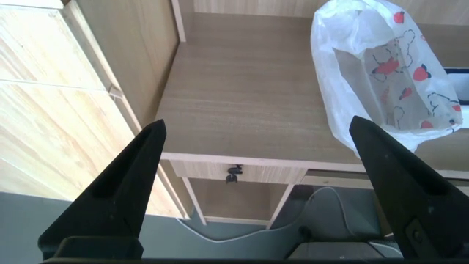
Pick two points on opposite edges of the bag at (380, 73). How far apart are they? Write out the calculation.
Real size ~ 20.5 cm
Edges: (320, 88), (436, 60)
Size in pixels = sqrt((436 - 320)**2 + (88 - 60)**2) = 119 px
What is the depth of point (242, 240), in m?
0.98
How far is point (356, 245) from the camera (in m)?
0.96
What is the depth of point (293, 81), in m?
0.53
